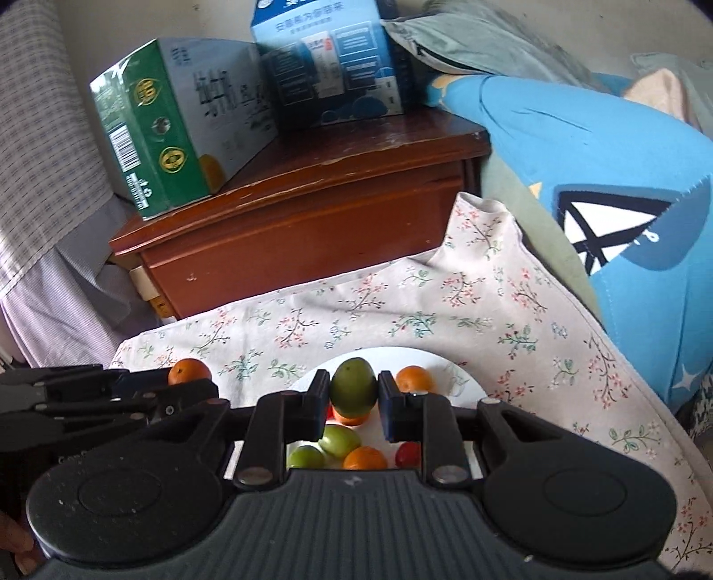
* **direct distance the green fruit near 352,387–pixel 308,338:** 25.5 cm
* **farther of the green fruit near 352,387 and pixel 308,338:** pixel 308,338
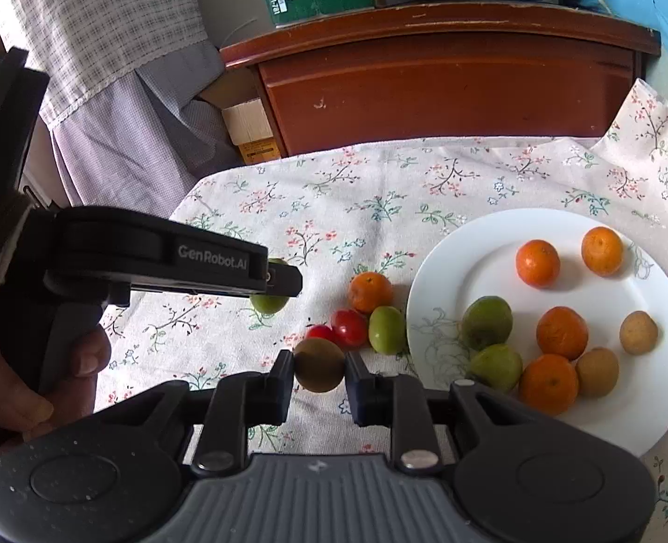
* **direct distance pixel 165,422–the plate near 456,262:** 21.4 cm
* **farther of the plate near 456,262 and the brown fruit near 319,364:** the plate
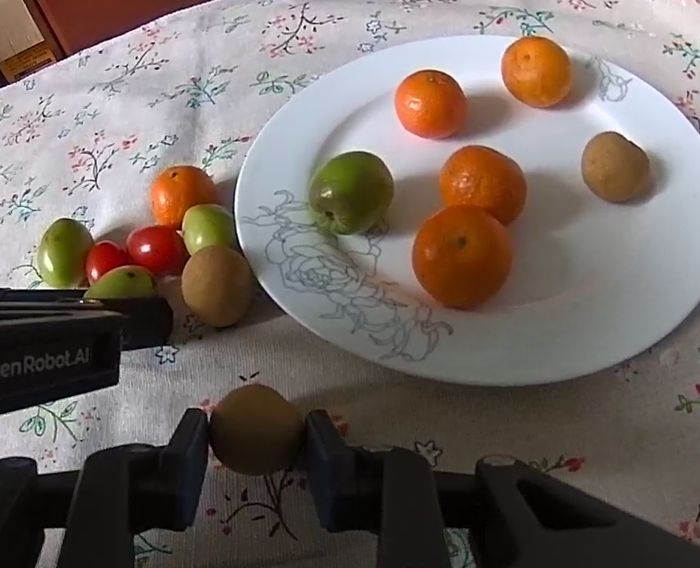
* **direct distance the brown fruit near 258,426–the white plate near 635,312:** 12.5 cm
* **farther of the white plate near 635,312 and the brown fruit near 258,426:** the white plate
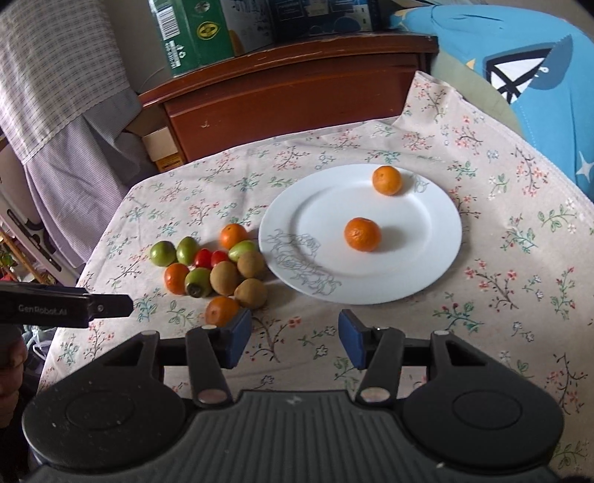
* **direct distance the brown wooden cabinet near 289,97–the white plate near 415,275:** 34.1 cm
* **farther of pixel 385,284 and the brown wooden cabinet near 289,97:** the brown wooden cabinet near 289,97
